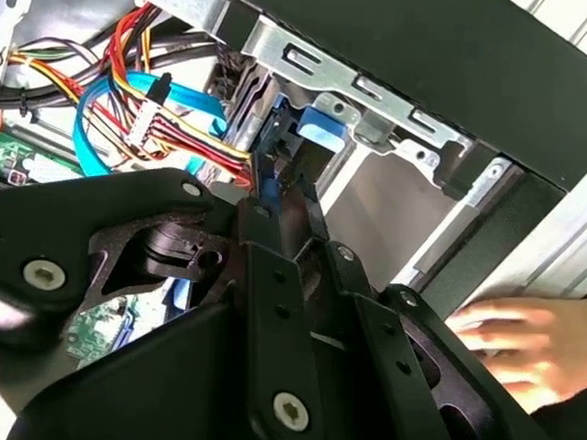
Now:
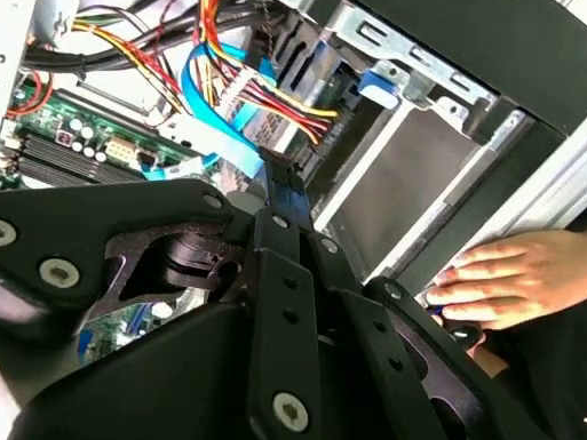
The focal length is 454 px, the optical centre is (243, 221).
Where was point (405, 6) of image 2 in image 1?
[338, 24]
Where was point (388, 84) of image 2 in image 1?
[335, 122]
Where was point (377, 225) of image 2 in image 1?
hidden
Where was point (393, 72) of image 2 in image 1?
[338, 108]
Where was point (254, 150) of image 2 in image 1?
hidden
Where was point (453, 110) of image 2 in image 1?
[420, 155]
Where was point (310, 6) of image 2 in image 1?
[219, 25]
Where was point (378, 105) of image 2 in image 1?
[324, 149]
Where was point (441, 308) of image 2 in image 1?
hidden
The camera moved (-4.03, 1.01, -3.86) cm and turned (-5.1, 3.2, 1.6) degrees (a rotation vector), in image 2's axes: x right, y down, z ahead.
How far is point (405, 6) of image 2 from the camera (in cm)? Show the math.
Same point in image 1: (338, 24)
Lens distortion: small
Without the rotation = (338, 24) rotated by (5.1, -3.2, -1.6) degrees = (309, -26)
Disparity in x = 309 - 405 = -96 px
Pixels from centre = 309 - 243 = 66 px
Depth = (focal length * move right - pixels from centre * move ahead) / disparity = (454 * (-4.03) - 66 * (-3.86)) / (-96) = (-1829.62 - (-254.76)) / (-96) = -1574.86 / (-96) = 16.4 cm
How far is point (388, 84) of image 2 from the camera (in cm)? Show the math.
Same point in image 1: (335, 122)
Lens distortion: small
Without the rotation = (335, 122) rotated by (5.1, -3.2, -1.6) degrees = (307, 78)
Disparity in x = 307 - 388 = -81 px
Pixels from centre = 307 - 243 = 64 px
Depth = (focal length * move right - pixels from centre * move ahead) / disparity = (454 * (-4.03) - 64 * (-3.86)) / (-81) = (-1829.62 - (-247.04)) / (-81) = -1582.58 / (-81) = 19.5 cm
